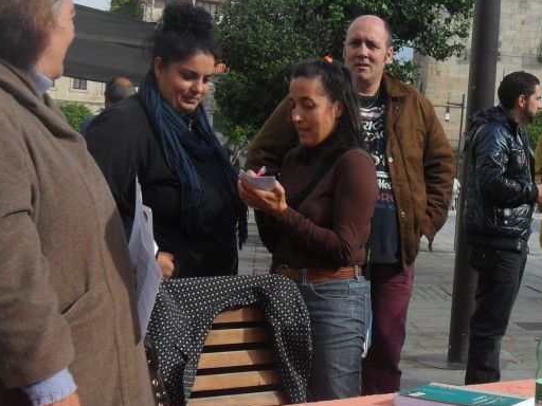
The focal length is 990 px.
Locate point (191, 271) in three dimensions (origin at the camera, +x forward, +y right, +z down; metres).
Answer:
(3.32, -0.26, 0.23)

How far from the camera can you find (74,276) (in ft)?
7.51

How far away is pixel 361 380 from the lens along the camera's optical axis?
3.96 metres

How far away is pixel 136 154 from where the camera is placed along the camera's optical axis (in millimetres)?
3123

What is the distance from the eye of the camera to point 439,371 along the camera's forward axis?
6462 mm

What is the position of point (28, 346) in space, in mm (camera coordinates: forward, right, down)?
(2098, -490, 294)

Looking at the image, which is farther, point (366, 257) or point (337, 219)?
point (366, 257)

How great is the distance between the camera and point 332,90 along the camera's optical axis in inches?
136

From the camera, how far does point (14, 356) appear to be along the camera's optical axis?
6.88ft

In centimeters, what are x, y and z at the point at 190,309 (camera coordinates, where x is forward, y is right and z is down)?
(294, -23, 31)

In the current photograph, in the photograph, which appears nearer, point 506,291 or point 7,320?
point 7,320

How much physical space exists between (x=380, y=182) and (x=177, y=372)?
1.55 metres

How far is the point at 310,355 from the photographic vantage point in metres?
3.20

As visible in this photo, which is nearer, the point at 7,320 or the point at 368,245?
the point at 7,320

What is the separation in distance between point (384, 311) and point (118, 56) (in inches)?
183

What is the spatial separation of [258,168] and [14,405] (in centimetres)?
196

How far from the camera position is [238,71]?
17.7m

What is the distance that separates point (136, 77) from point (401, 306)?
477 centimetres

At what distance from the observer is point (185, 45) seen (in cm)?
326

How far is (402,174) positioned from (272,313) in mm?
1313

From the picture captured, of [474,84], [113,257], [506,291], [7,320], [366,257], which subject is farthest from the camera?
[474,84]

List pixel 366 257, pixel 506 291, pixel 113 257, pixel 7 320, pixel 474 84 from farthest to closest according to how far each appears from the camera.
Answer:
1. pixel 474 84
2. pixel 506 291
3. pixel 366 257
4. pixel 113 257
5. pixel 7 320

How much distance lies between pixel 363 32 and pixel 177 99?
1203mm
